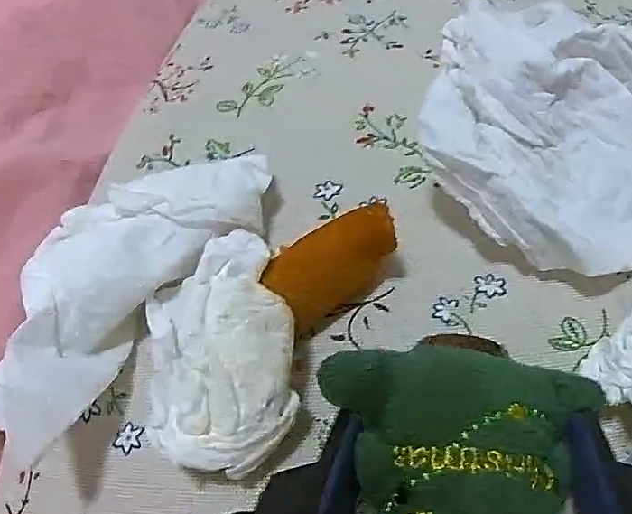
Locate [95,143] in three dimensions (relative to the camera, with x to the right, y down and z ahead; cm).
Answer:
(-10.0, -4.9, 22.9)

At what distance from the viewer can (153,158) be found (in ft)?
0.694

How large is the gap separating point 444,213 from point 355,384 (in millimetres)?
75

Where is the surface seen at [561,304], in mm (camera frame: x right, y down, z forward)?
(68, 13, 144)

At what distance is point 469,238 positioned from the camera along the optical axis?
164 millimetres

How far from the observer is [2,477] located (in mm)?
139

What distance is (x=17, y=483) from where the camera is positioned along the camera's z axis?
0.138m

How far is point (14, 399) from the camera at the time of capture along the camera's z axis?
0.126m

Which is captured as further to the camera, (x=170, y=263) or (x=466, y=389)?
(x=170, y=263)

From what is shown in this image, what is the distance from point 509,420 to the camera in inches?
4.07

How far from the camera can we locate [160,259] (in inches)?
6.11

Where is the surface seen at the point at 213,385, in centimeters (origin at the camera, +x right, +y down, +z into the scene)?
(-2.5, 3.0, 13.0)

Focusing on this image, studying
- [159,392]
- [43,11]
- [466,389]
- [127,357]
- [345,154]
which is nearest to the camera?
[466,389]

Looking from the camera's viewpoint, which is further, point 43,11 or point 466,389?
point 43,11

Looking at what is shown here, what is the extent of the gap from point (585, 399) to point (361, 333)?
0.064 metres

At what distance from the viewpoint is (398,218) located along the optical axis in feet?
0.569

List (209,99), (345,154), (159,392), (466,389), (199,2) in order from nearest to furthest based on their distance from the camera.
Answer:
1. (466,389)
2. (159,392)
3. (345,154)
4. (209,99)
5. (199,2)

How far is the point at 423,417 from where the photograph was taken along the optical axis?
0.356 feet

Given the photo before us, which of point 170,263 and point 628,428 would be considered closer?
point 628,428

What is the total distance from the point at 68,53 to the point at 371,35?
0.506ft

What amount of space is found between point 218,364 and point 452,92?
0.101m

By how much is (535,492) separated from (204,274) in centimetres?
9.4

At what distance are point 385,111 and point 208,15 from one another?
13.6 centimetres
